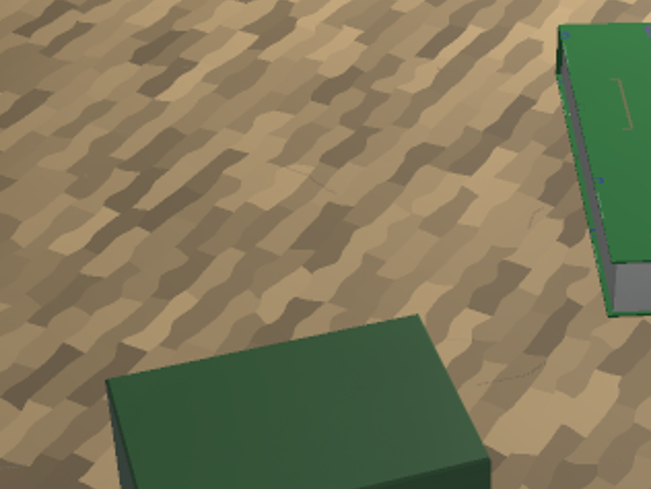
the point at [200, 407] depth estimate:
456 mm
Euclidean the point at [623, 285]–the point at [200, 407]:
168 mm
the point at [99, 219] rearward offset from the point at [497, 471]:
105 mm
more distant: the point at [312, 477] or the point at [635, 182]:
The point at [635, 182]
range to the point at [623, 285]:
564 mm
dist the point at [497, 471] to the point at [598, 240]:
114 mm
